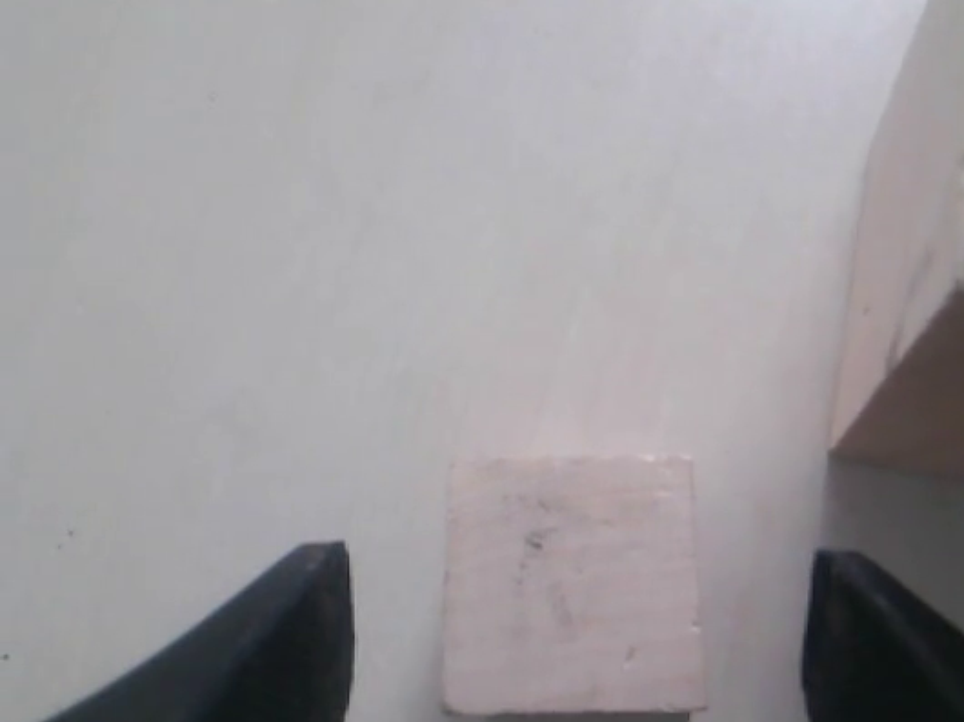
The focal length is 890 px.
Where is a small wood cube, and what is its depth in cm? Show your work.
Location: (572, 591)
Endpoints: (572, 459), (574, 712)
Span in the image = √((574 - 572)² + (712 - 459)²) = 253 px
Real span ≈ 3.9 cm
Depth = focal length · real span / span in the image = 890 · 3.9 / 253 = 13.7 cm
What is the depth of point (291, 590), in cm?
10.0
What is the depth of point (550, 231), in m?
0.208
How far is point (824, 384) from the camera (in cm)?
18.9
